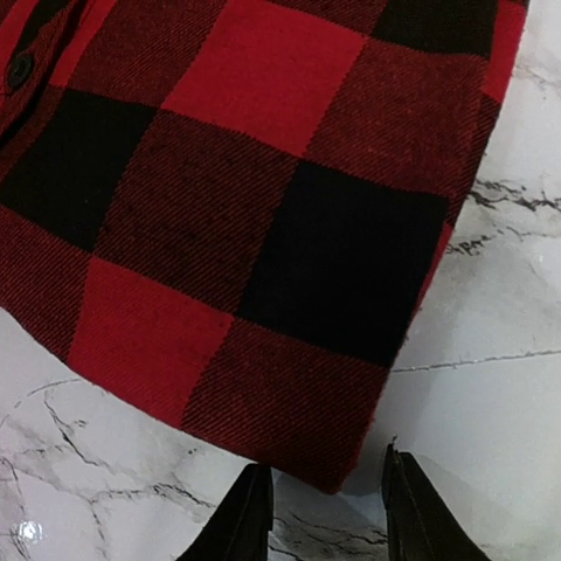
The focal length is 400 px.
Q: Is the plaid located right or left of the gripper in the camera view?
A: Left.
Q: Which vertical direction in the frame gets the button over to the plaid?
A: Down.
Q: The button doesn't move. Which way, right or left, does the plaid need to travel in the image to reach it?
A: Left.
